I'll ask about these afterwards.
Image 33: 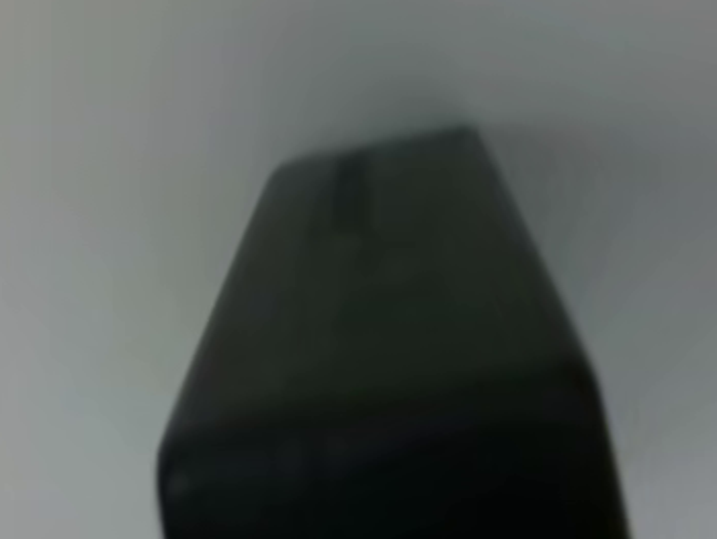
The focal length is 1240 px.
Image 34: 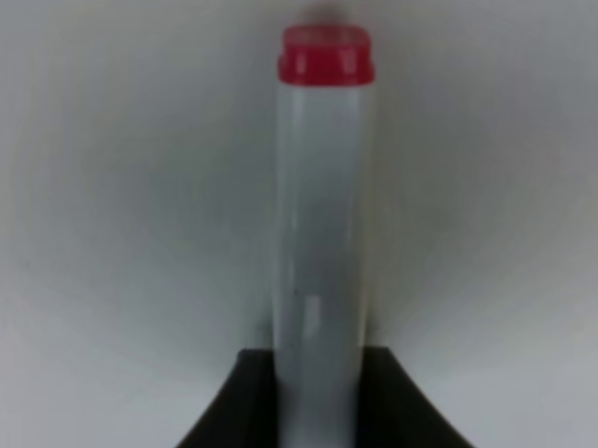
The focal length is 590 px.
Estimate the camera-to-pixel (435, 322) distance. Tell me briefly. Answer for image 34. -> The depth is 12.3 centimeters.
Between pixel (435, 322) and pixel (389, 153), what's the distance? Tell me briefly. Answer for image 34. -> roughly 3.9 centimeters
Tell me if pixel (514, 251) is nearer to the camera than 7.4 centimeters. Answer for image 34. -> No
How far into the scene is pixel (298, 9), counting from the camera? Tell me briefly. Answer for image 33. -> Somewhere near 13.8 centimeters.
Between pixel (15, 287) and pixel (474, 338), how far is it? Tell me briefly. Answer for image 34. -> Roughly 9.3 centimeters in a straight line.
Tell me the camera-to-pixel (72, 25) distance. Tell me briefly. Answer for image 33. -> Maybe 13.8 centimeters.
